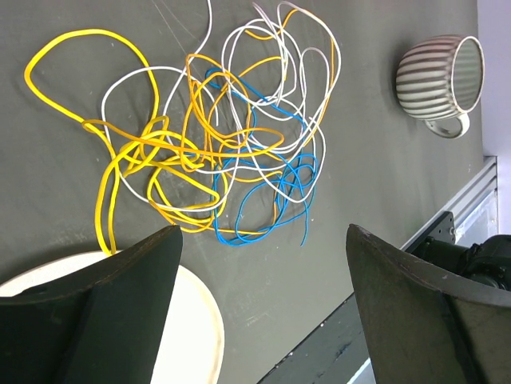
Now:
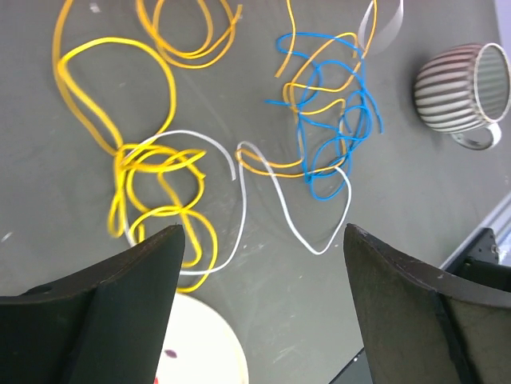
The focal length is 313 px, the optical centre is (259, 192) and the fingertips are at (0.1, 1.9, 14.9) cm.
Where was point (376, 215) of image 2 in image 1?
[351, 192]
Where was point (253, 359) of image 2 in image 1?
[229, 322]
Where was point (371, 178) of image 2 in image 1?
[350, 157]
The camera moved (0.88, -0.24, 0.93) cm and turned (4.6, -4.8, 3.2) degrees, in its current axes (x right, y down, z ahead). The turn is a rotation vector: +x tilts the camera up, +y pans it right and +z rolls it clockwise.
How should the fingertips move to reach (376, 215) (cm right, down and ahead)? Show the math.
Match in image 1: (351, 192)
Lens distortion: small
Corrected for the turn = (351, 192) rotated by (-4.6, 4.8, -3.2) degrees = (381, 211)
Parallax in x = 381 - 376 = 5 px, too small to triangulate
Depth ≈ 36.7 cm
Right of the camera = (x - centre x) · depth / focal length = (376 - 259) · 36.7 / 313 = 13.7 cm
Down from the camera = (y - centre y) · depth / focal length = (215 - 192) · 36.7 / 313 = 2.7 cm
From the fingertips = (right, down, depth) - fingertips = (13.7, 2.7, 36.7) - (0.1, 1.9, 14.9) = (13.6, 0.8, 21.8) cm
Is that point where the fingertips would close? no
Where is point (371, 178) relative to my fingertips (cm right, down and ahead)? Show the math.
Match in image 1: (350, 157)
Lens distortion: small
Corrected for the turn = (350, 157) rotated by (-4.6, 4.8, -3.2) degrees = (377, 176)
Parallax in x = 377 - 371 = 6 px, too small to triangulate
Depth ≈ 35.9 cm
Right of the camera = (x - centre x) · depth / focal length = (371 - 259) · 35.9 / 313 = 12.8 cm
Down from the camera = (y - centre y) · depth / focal length = (178 - 192) · 35.9 / 313 = -1.6 cm
From the fingertips = (right, down, depth) - fingertips = (12.8, -1.6, 35.9) - (0.1, 1.9, 14.9) = (12.7, -3.5, 21.0) cm
Is that point where the fingertips would close? no
